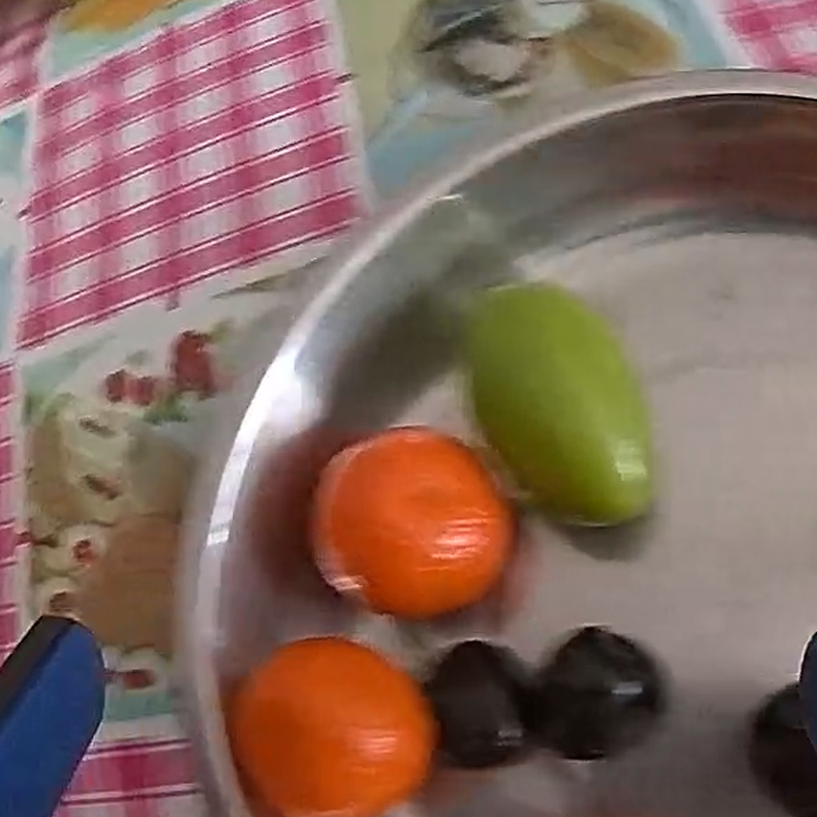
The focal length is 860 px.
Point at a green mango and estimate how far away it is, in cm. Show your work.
Position in the image: (555, 392)
Edges: (501, 285), (616, 523)
Size in pixels = sqrt((616 - 501)^2 + (523 - 285)^2) = 264 px
True size: about 5.6 cm
Distance = focal length * true size / size in pixels = 860 * 5.6 / 264 = 18.2 cm
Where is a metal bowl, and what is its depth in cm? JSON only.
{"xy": [810, 266], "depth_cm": 19.9}
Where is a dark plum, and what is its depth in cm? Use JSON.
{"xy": [601, 689], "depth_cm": 15.4}
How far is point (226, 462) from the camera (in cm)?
18.4
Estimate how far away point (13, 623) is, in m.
0.219
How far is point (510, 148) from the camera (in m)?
0.197
